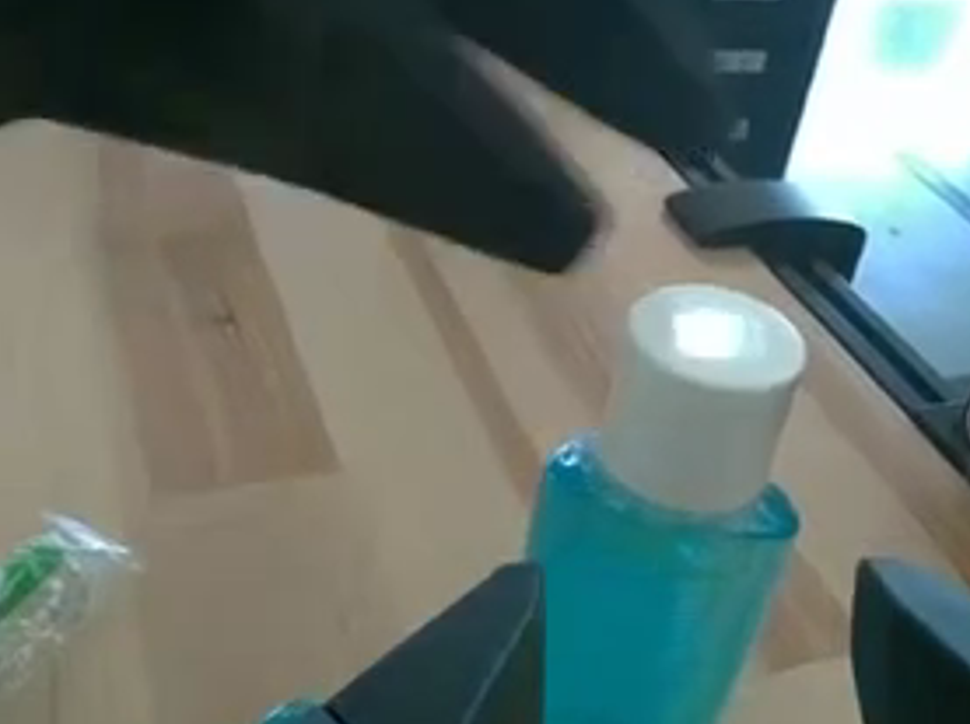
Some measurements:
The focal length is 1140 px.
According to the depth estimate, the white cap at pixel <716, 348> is 134 mm from the camera.
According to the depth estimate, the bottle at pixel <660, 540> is 141 mm from the camera.
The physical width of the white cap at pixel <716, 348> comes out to 20 mm.
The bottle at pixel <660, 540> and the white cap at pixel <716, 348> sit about 25 mm from each other.
